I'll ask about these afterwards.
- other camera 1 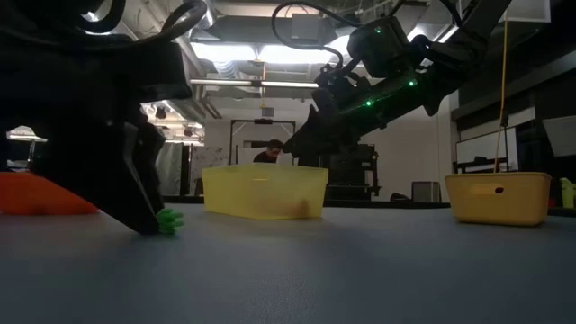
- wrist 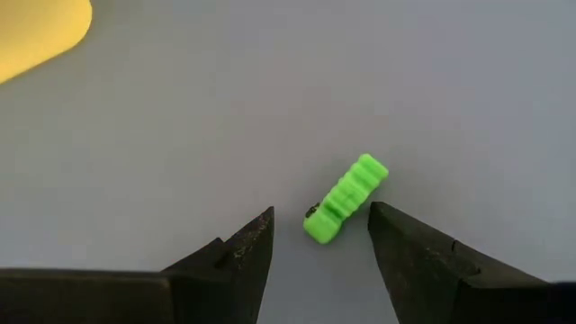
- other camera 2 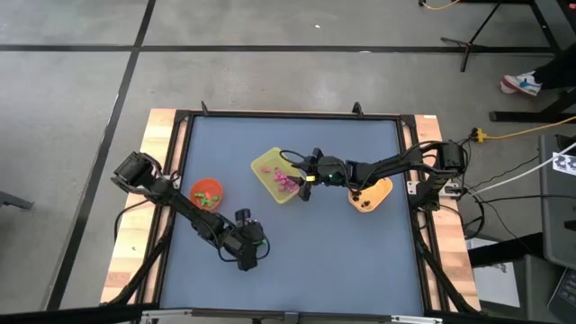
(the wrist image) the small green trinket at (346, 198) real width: 0.5 inches
